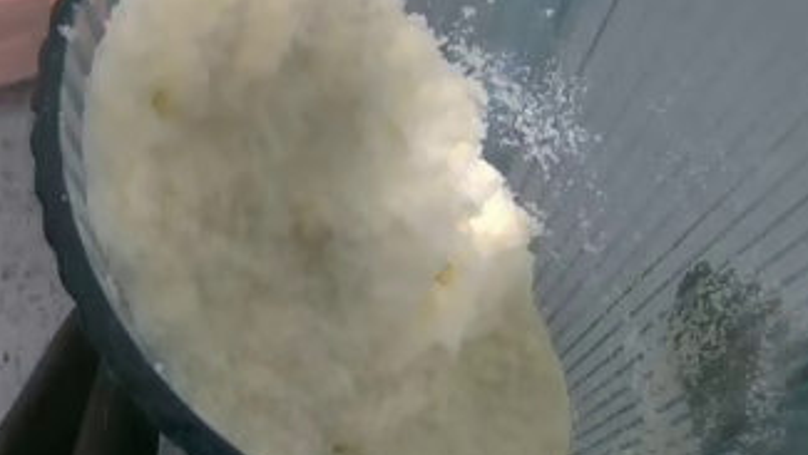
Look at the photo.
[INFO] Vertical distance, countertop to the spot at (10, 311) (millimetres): 0
